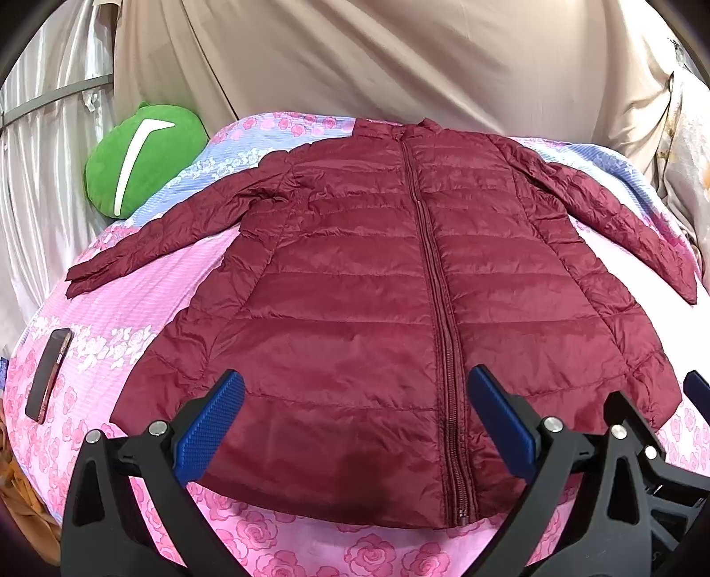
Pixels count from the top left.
The actual distance between pixel (384,292) and pixel (544,325) is close to 128 millimeters.
Taking depth into account, pixel (454,231) and pixel (503,83) are 391 millimeters apart.
Going straight from pixel (129,299) to pixel (396,326) covers 319 millimeters.
The z-distance from the camera to pixel (544,325) is 169 millimeters.
Checking pixel (384,292) against pixel (129,299), the one with less depth is pixel (384,292).
For pixel (454,231) versus pixel (275,499), closer to the camera is pixel (275,499).
Comparing pixel (503,83) and pixel (396,326), the more distant object is pixel (503,83).
